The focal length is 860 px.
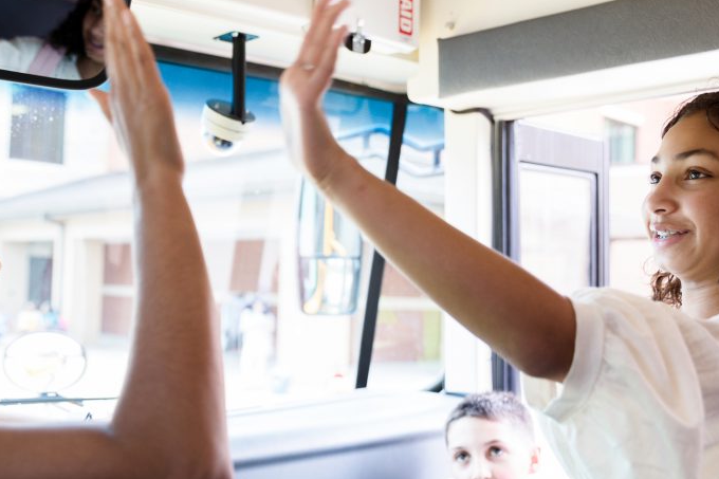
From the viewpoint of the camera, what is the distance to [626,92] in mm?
2642

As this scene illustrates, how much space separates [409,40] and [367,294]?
1023mm

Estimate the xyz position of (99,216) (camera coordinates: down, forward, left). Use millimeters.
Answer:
(-77, 2775, 851)

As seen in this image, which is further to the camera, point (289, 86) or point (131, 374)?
point (289, 86)

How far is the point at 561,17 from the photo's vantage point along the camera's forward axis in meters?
2.47

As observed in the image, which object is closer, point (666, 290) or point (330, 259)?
point (666, 290)

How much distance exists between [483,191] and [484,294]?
2046mm

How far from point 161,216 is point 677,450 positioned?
0.62 metres

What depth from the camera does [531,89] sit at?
2.63 m

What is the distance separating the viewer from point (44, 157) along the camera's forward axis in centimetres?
254

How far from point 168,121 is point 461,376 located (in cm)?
235

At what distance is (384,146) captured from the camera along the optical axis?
3.29 metres

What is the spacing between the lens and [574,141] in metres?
3.20

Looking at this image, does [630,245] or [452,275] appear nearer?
[452,275]

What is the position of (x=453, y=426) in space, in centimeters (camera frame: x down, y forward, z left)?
(56, 260, -28)

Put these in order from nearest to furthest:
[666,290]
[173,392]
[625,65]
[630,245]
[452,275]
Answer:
1. [173,392]
2. [452,275]
3. [666,290]
4. [625,65]
5. [630,245]

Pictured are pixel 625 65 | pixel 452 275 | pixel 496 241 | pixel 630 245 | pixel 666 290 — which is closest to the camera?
pixel 452 275

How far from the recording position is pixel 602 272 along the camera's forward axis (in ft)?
10.5

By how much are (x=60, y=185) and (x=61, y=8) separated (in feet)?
5.11

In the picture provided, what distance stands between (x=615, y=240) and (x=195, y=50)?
176cm

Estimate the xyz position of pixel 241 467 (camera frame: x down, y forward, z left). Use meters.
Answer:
(0.59, 2.19, 0.30)

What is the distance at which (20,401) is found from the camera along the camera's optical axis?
237 cm

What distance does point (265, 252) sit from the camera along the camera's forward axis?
312 cm
